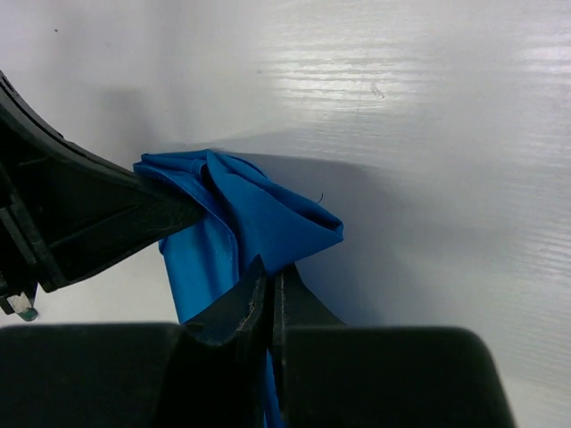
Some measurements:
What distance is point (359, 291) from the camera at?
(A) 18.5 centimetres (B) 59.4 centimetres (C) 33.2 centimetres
A
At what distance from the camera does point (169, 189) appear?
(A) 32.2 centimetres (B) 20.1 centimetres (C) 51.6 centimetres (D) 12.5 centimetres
B
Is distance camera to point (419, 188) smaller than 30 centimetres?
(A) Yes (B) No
A
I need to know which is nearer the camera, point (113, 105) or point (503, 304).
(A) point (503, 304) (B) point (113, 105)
A
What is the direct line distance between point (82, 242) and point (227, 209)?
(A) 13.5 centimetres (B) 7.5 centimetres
B
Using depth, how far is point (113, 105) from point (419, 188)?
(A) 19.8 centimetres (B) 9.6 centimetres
A
